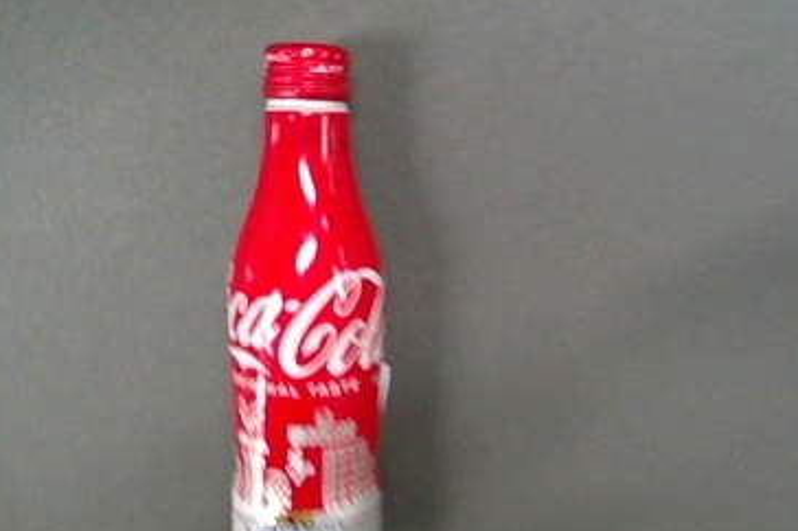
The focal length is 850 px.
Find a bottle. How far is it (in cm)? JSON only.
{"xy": [308, 270], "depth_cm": 25.8}
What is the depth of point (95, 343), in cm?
31.6
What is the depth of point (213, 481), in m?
0.323
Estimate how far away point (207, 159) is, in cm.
30.2
